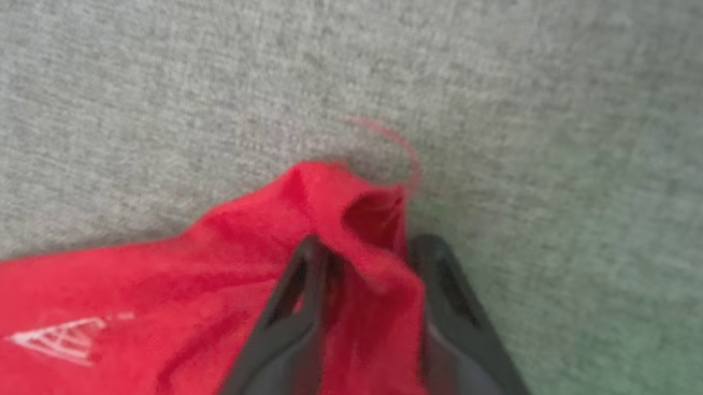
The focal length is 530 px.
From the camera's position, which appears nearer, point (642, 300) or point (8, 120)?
point (642, 300)

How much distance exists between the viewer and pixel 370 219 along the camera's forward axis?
0.295ft

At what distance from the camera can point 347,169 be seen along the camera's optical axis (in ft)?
0.30

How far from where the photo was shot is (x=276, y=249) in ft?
0.31

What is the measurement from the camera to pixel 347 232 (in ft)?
0.28

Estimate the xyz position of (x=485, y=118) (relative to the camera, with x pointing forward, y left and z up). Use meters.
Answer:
(0.086, -0.022, 0.013)

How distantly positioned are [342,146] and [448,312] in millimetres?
34

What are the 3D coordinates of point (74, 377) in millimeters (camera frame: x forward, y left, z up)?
(106, 56, -36)

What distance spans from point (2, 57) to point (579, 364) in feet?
0.40

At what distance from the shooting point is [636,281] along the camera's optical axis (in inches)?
3.28

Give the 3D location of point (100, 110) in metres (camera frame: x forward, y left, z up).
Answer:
(0.101, 0.047, 0.017)

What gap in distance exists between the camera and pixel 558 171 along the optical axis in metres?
0.08

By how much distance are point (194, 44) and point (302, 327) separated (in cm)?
5.5

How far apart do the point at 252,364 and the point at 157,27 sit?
6.3cm

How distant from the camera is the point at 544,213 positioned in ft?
0.28

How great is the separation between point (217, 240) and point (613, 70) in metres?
0.07

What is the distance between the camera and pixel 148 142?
0.10 metres

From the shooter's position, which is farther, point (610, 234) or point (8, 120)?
point (8, 120)

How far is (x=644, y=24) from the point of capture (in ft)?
0.26

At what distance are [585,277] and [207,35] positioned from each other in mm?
77
